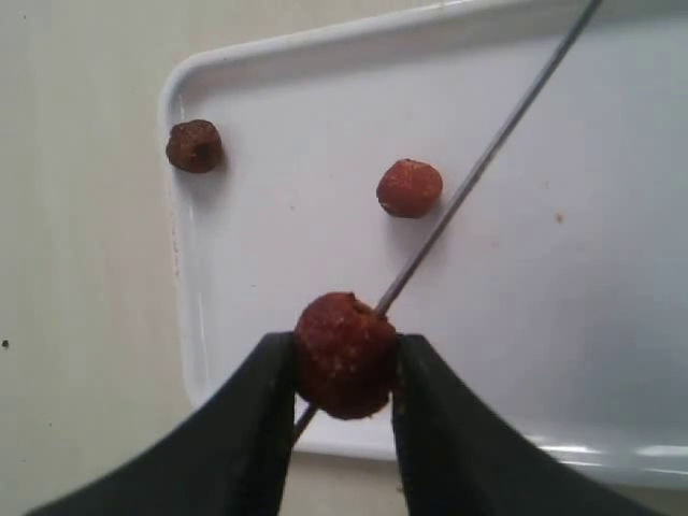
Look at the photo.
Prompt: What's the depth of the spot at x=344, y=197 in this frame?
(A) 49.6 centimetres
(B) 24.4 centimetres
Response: B

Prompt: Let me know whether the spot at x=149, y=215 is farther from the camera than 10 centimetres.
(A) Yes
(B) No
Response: A

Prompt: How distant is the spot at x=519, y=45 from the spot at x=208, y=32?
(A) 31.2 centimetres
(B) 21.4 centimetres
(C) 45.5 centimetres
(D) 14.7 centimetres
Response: D

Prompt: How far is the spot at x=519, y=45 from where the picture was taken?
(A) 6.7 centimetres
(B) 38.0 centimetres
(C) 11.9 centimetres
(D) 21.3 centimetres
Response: D

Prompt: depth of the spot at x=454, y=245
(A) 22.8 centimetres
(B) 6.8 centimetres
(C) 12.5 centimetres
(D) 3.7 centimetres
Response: A

